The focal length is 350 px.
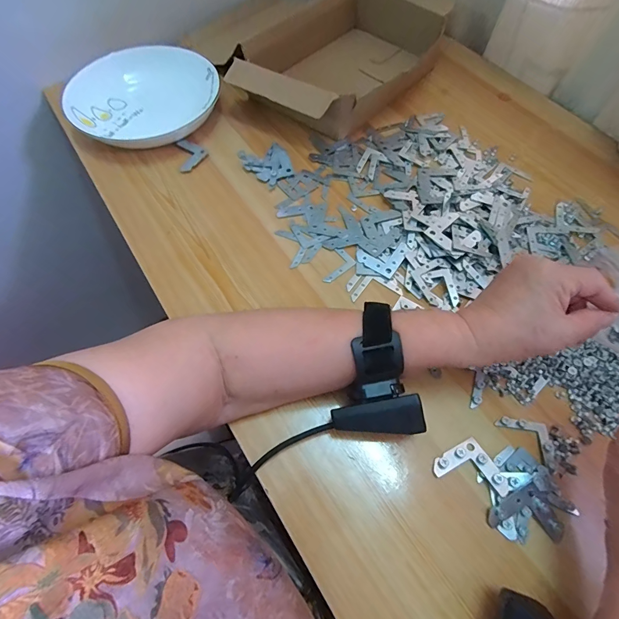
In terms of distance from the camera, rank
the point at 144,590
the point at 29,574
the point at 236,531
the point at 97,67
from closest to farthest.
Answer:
the point at 29,574 < the point at 144,590 < the point at 236,531 < the point at 97,67

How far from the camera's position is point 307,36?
0.56m

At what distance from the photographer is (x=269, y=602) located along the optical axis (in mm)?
182

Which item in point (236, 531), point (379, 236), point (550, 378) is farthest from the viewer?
point (379, 236)

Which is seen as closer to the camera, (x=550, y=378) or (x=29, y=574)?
(x=29, y=574)

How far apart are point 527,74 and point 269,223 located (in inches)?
18.63

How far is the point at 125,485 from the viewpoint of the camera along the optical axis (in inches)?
7.30

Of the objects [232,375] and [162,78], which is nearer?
[232,375]

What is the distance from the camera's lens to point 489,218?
38.9cm

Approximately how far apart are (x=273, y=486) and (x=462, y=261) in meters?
0.28

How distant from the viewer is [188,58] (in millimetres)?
519

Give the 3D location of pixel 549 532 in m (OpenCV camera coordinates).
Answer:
(0.181, 0.167, 0.263)

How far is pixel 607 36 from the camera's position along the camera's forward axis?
1.487 ft

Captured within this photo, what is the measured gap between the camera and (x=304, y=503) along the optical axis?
0.914 ft

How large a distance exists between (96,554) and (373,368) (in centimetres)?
18.5

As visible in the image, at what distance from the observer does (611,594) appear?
200 mm

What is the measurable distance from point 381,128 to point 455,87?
0.16 m

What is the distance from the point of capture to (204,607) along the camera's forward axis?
0.526ft

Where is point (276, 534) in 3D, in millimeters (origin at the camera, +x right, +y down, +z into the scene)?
(-30, 205, 319)

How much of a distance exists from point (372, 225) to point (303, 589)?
13.90 inches

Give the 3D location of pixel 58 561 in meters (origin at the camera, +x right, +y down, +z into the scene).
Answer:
(-0.088, 0.089, 0.123)

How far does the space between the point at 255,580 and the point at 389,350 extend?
15.9 centimetres
